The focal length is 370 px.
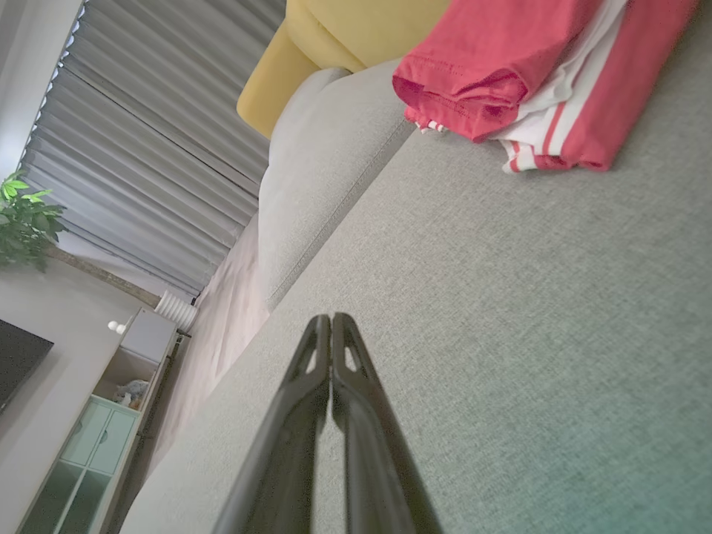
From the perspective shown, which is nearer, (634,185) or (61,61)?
(634,185)

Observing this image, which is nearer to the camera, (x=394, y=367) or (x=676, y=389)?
(x=676, y=389)

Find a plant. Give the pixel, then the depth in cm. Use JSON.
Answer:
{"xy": [8, 229], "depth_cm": 249.6}

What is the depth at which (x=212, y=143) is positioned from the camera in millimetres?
3349

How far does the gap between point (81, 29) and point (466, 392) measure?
156.54 inches

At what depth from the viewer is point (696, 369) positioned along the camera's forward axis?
10.9 centimetres

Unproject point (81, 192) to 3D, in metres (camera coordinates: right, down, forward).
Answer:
(-2.598, -0.716, 3.299)

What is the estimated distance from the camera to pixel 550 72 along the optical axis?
0.599ft

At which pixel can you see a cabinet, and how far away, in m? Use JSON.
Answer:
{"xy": [105, 437], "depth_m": 1.873}

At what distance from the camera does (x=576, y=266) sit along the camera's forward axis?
15.5 cm

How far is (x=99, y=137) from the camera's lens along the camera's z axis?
314.5cm

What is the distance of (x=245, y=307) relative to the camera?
203.4 cm

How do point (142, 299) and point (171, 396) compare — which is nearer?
point (171, 396)

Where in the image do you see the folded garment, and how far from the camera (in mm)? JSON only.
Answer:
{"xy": [520, 81], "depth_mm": 187}

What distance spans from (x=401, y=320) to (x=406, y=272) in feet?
0.119

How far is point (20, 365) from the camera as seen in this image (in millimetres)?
2031

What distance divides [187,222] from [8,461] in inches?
96.16

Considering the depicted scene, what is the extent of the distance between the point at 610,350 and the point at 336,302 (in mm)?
192

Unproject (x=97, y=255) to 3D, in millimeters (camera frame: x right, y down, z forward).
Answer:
(-2593, -123, 3472)

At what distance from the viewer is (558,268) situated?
16.0 centimetres
